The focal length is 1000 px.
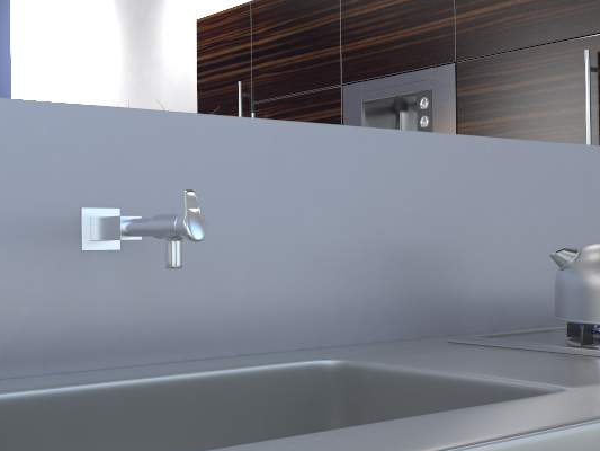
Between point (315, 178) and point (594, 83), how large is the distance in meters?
2.55

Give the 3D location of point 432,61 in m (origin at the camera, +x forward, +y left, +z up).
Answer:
(4.67, -0.62, 0.77)

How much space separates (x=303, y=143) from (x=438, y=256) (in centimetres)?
38

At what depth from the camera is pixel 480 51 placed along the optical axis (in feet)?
14.6

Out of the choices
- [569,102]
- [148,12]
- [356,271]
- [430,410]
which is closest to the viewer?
[430,410]

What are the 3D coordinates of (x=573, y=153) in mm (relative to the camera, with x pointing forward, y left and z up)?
(2184, -598, 156)

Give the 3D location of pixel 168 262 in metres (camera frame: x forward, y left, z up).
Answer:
(1.30, 0.17, -0.05)

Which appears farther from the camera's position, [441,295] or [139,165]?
[441,295]

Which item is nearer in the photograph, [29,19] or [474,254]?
[474,254]

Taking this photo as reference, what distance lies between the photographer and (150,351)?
1.53 meters

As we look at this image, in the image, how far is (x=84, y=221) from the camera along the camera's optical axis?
1.46m

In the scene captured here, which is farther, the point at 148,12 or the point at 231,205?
the point at 148,12

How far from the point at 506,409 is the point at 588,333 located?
61 centimetres

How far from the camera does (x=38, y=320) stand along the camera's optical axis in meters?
1.42

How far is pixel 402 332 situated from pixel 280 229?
1.11ft

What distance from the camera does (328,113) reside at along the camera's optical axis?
5266 millimetres

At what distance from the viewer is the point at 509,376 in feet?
4.45

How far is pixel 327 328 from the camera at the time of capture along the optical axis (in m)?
1.74

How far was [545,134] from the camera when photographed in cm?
416

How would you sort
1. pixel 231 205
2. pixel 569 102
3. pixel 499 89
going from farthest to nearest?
1. pixel 499 89
2. pixel 569 102
3. pixel 231 205

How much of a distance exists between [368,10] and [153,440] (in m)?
3.91

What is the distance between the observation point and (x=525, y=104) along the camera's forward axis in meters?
4.24

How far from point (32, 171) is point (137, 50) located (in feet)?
18.9
